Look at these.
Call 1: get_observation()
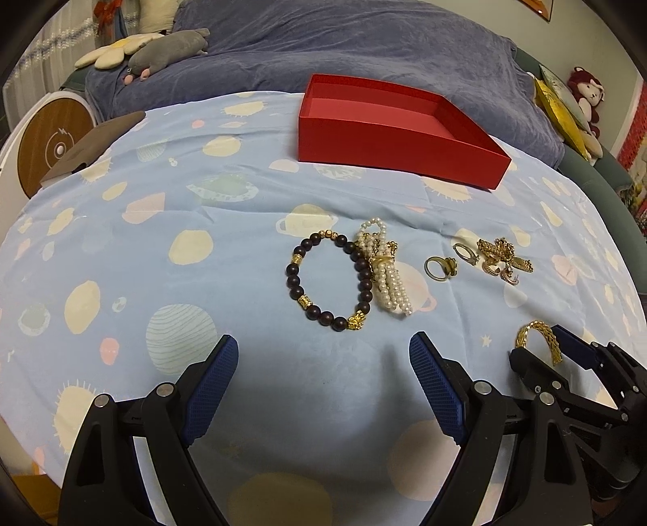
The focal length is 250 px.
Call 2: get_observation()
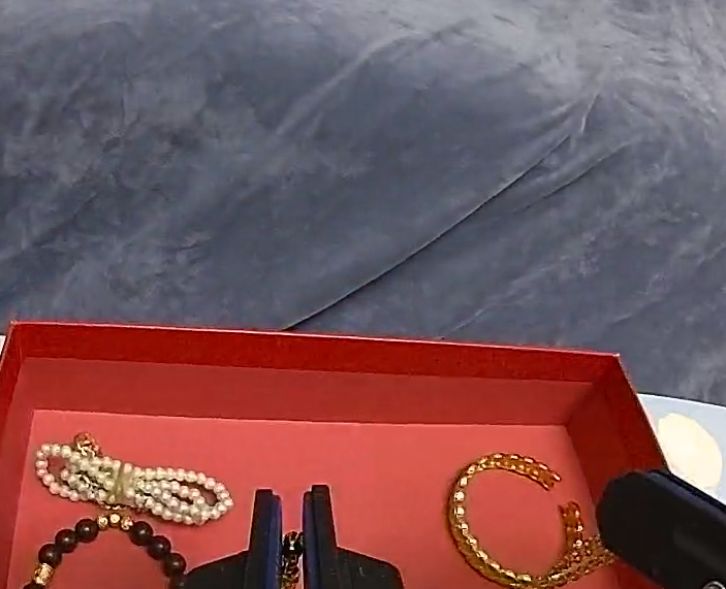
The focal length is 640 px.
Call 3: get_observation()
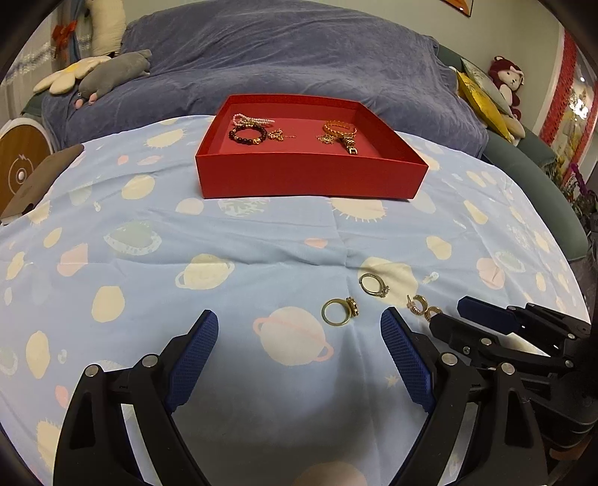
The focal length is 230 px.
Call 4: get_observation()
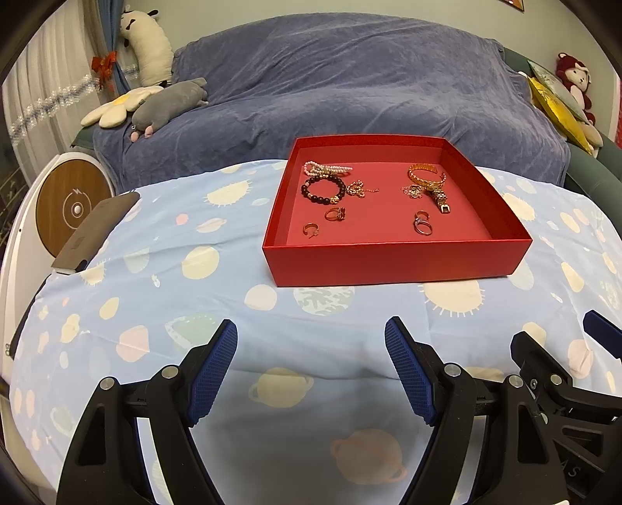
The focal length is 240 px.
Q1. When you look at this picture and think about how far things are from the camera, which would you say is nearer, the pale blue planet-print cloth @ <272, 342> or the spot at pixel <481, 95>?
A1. pale blue planet-print cloth @ <272, 342>

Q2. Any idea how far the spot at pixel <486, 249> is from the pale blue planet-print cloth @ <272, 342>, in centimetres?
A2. 18.9

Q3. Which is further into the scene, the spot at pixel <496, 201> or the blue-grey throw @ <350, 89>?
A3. blue-grey throw @ <350, 89>

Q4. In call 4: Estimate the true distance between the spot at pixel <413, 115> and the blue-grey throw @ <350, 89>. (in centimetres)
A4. 31.8

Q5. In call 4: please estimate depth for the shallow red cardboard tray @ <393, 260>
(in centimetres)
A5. 17.9

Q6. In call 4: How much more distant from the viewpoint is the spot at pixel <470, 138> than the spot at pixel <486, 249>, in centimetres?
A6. 47.0

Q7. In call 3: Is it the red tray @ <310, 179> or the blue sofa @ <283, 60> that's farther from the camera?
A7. blue sofa

